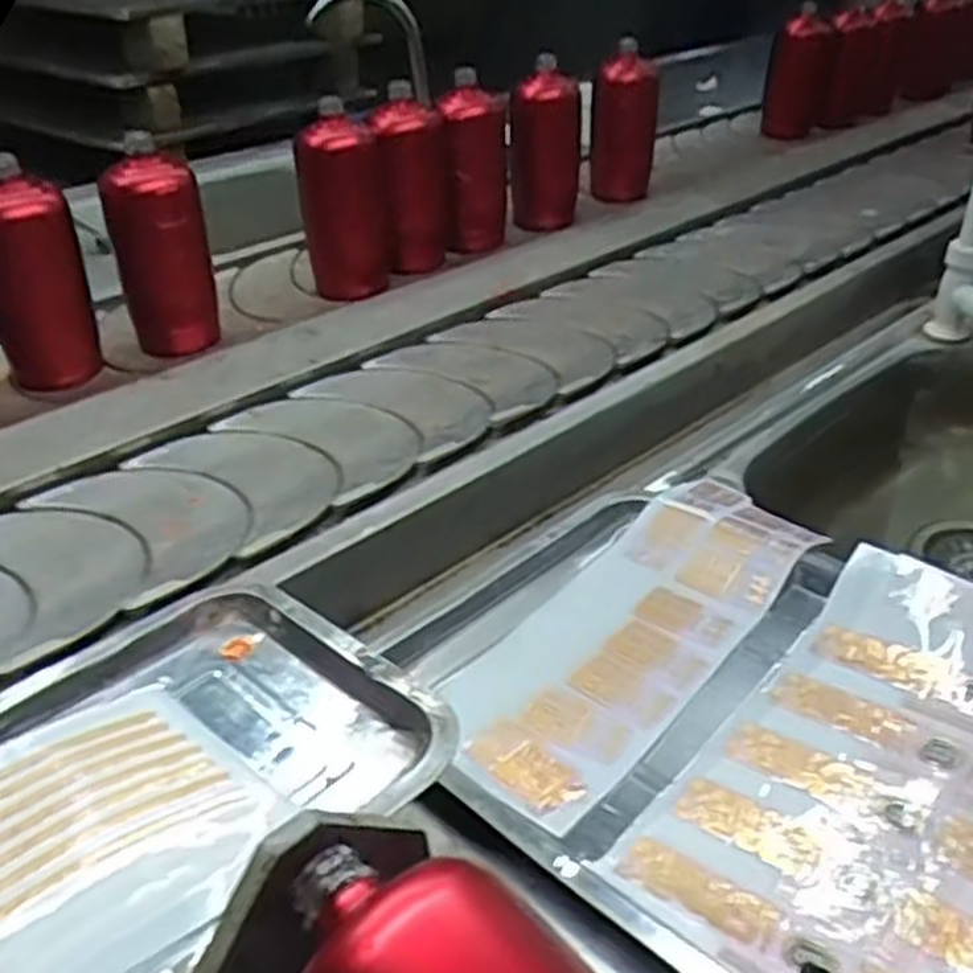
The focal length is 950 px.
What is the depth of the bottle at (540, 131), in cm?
119.1
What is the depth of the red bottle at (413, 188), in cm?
103.9
